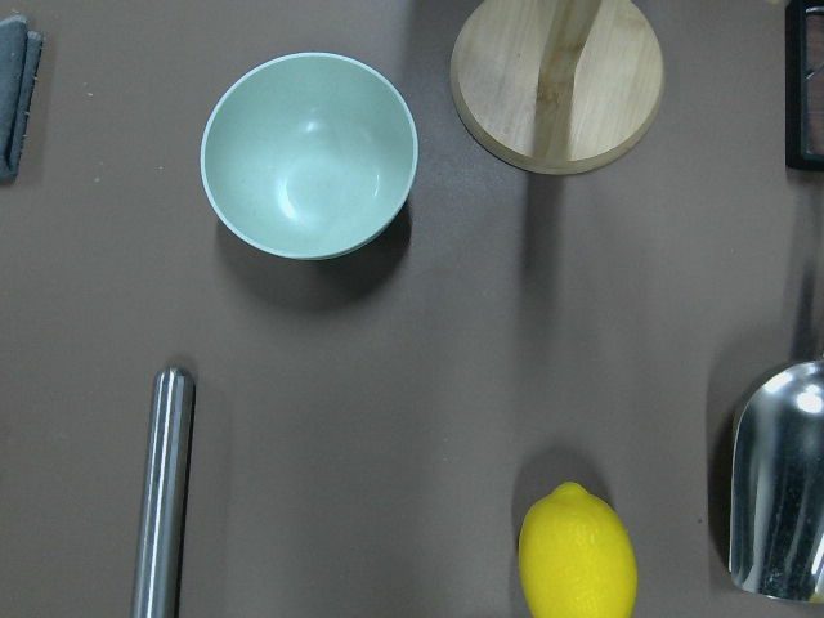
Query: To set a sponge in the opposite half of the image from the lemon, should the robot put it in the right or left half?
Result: left
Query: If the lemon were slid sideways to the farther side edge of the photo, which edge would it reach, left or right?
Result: left
